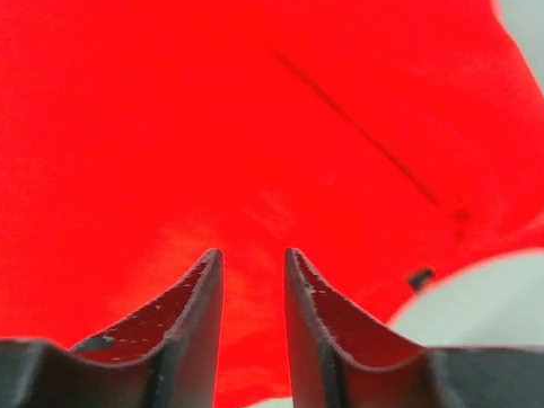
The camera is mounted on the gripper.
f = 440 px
the surface at (291, 2) observed depth: 19.3 centimeters.
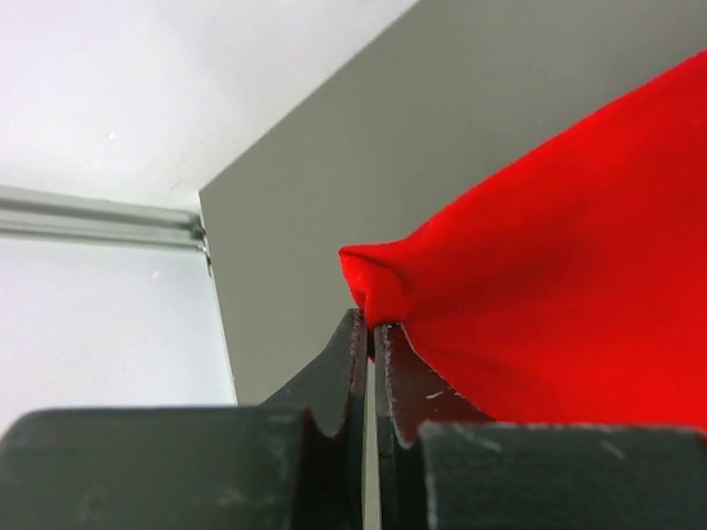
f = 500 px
the surface at (64, 319) observed depth: 40.0 centimeters.
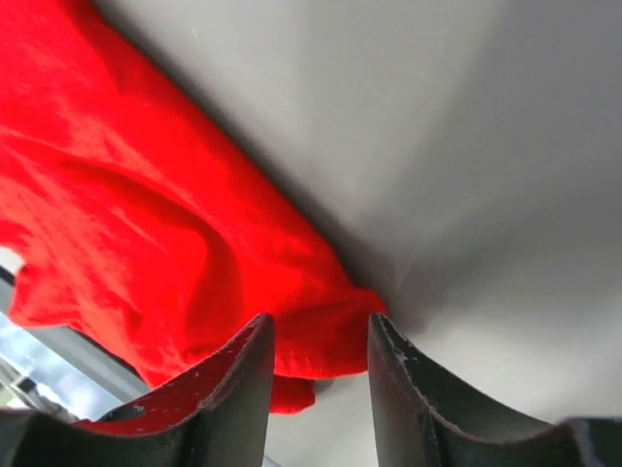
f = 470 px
the surface at (185, 110) observed depth: 14.2 centimeters.
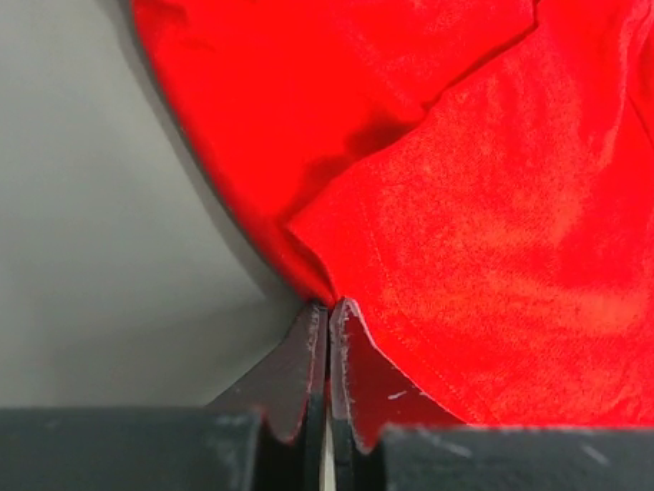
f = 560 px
the surface at (345, 388) observed depth: 8.7 centimeters.
